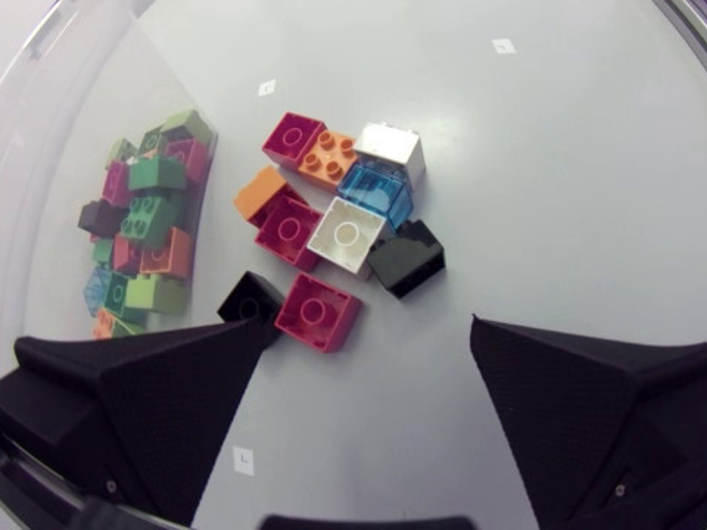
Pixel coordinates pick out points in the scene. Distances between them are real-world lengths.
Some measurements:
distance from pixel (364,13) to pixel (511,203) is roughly 22cm
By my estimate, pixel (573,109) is 17cm from the camera.
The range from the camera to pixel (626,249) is 14cm.
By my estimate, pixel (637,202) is 14cm from the camera.
